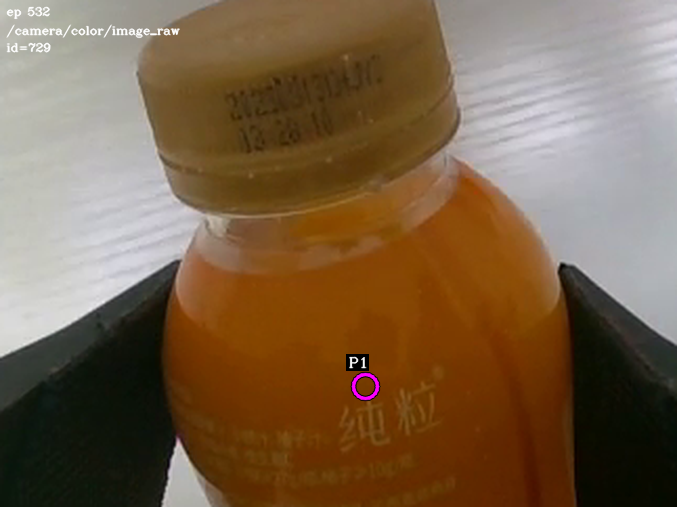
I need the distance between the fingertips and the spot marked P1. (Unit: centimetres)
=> around 4.5 centimeters
